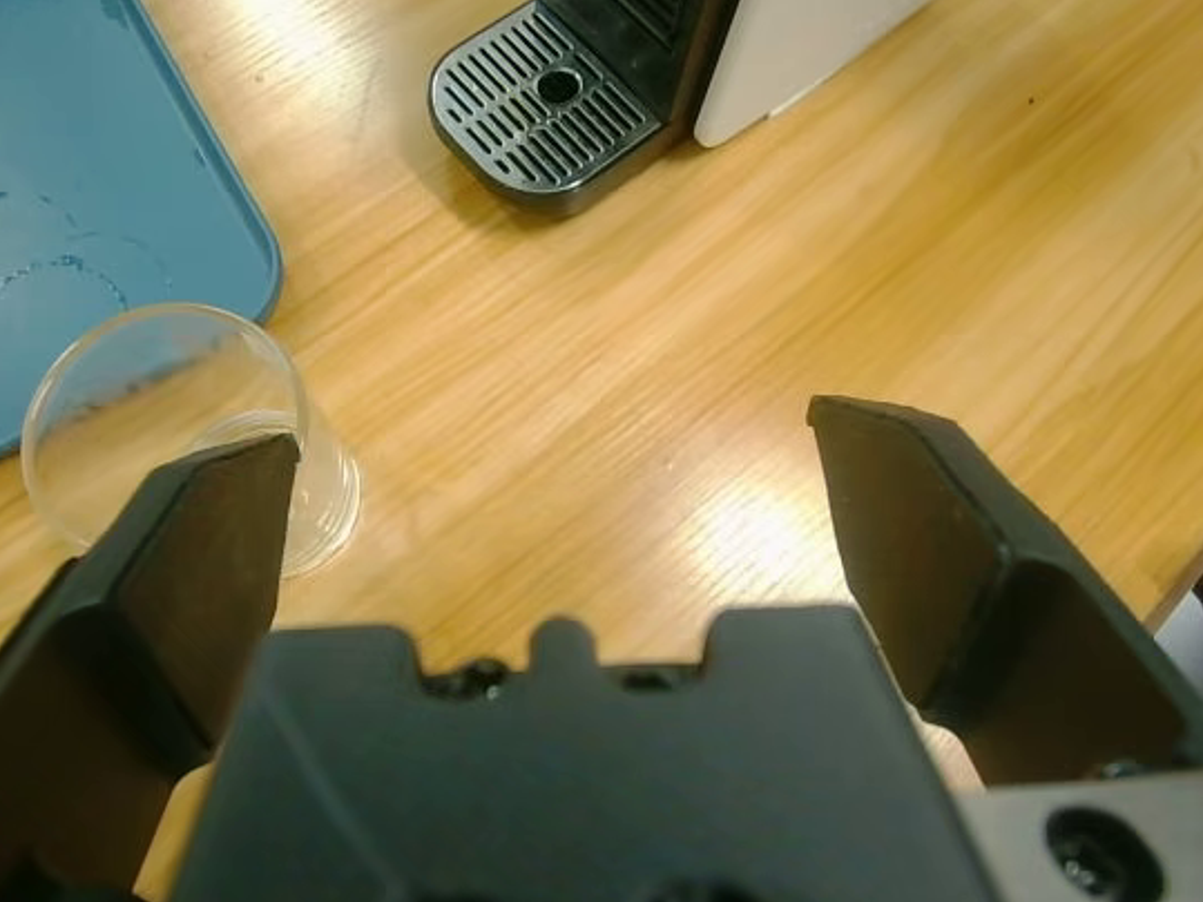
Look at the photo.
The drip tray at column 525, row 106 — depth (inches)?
~10.8 in.

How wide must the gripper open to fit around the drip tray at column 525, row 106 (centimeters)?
~8.6 cm.

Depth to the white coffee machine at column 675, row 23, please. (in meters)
~0.240 m.

